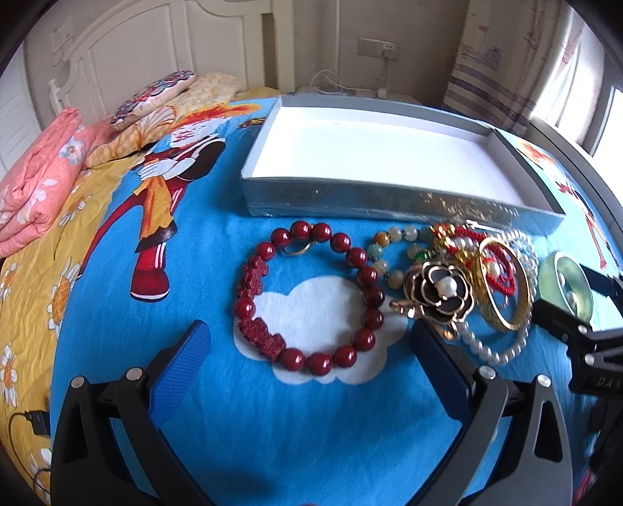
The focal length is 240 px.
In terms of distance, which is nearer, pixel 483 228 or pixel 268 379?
pixel 268 379

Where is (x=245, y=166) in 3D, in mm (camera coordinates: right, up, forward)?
(-40, 55, 136)

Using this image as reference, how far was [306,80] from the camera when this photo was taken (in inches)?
31.86

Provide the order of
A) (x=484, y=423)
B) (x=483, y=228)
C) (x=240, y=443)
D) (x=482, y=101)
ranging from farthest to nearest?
(x=482, y=101) > (x=483, y=228) > (x=240, y=443) > (x=484, y=423)

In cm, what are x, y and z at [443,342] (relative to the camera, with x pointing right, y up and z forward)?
(5.2, -3.4, 7.9)

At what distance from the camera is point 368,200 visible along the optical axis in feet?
0.451

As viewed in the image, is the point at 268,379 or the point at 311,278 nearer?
the point at 268,379

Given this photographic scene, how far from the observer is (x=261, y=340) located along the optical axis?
0.104 metres

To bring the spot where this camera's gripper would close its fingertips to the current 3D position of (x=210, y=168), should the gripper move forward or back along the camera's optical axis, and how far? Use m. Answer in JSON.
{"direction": "forward", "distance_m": 0.065}

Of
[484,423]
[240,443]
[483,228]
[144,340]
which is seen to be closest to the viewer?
[484,423]

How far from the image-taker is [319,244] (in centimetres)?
14.3

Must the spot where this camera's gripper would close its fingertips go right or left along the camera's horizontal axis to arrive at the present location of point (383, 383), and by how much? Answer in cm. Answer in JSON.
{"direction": "right", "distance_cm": 3.4}

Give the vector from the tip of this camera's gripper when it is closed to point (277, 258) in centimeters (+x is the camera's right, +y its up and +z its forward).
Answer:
(-1.9, 3.3, 0.7)

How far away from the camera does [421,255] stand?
12.5 centimetres

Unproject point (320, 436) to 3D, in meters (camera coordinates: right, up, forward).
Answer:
(0.004, -0.079, 0.084)

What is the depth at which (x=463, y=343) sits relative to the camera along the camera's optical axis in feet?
0.342

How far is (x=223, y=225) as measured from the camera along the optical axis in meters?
0.154

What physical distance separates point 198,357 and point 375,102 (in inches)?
11.33

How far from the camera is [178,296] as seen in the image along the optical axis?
4.85 inches

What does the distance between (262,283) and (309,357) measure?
0.048 metres

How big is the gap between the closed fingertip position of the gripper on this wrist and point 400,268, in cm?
5.9

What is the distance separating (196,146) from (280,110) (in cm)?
10.2

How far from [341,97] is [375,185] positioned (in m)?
0.170

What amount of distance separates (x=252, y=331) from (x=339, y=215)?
88 millimetres

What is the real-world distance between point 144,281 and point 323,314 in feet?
0.378

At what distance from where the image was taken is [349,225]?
0.150 metres

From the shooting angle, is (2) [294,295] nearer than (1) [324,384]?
No
